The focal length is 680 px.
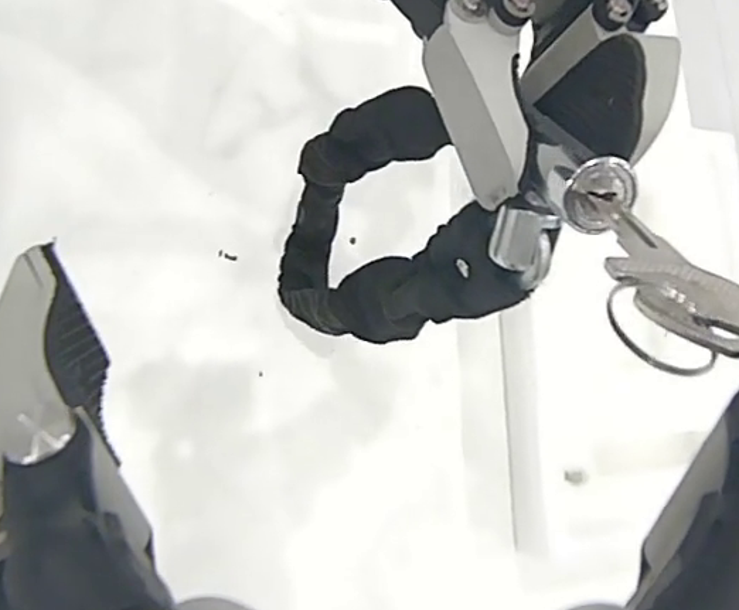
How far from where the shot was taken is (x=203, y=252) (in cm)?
44.6

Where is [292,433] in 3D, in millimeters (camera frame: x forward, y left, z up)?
(452, 51, -80)

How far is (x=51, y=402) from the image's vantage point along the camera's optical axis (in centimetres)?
9.1

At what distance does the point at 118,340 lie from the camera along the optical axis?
0.430 metres

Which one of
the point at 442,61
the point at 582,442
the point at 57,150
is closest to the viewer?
the point at 442,61

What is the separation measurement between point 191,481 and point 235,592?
0.071m

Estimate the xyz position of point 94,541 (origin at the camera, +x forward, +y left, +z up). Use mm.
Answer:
(74, 28, -24)

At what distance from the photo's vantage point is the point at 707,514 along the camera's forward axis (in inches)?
2.85

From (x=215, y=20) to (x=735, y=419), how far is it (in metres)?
0.467

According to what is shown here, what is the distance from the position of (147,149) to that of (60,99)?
2.45 inches

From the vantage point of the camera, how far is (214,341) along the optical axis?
44.5 centimetres

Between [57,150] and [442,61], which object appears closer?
[442,61]

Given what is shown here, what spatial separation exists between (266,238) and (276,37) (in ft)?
0.484

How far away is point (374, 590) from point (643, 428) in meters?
0.215

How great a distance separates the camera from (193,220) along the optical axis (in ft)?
1.465

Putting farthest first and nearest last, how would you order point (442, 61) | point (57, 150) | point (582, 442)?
point (582, 442) > point (57, 150) > point (442, 61)

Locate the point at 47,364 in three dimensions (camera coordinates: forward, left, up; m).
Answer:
(0.096, 0.044, -0.008)

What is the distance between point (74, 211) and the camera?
42.9 centimetres

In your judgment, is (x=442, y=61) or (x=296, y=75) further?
(x=296, y=75)

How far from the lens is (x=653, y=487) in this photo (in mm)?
480

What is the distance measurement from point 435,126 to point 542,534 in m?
0.325

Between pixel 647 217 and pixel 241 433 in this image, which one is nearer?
pixel 241 433

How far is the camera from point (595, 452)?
473mm
